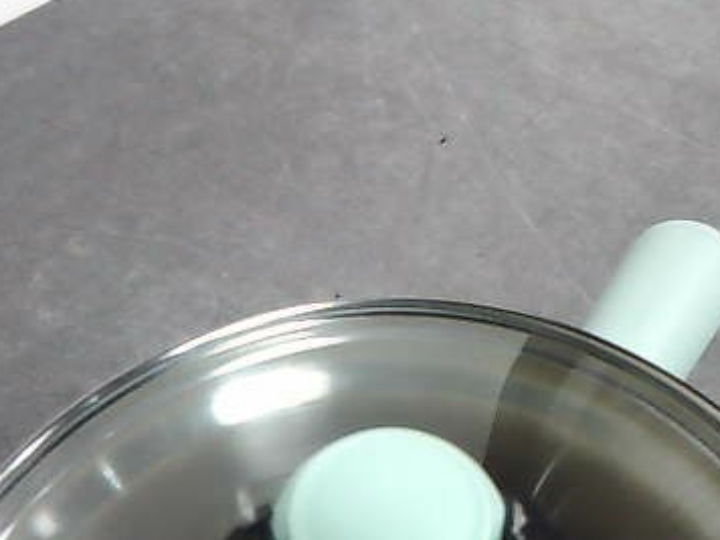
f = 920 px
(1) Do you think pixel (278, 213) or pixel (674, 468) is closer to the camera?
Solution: pixel (674, 468)
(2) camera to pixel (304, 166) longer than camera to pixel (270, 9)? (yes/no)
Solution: no
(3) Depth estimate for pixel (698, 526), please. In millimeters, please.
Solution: 167 millimetres
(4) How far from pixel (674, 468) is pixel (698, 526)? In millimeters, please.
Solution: 11 millimetres
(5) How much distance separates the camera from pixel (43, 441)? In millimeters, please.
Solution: 171 millimetres
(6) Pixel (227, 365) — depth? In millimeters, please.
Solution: 187 millimetres
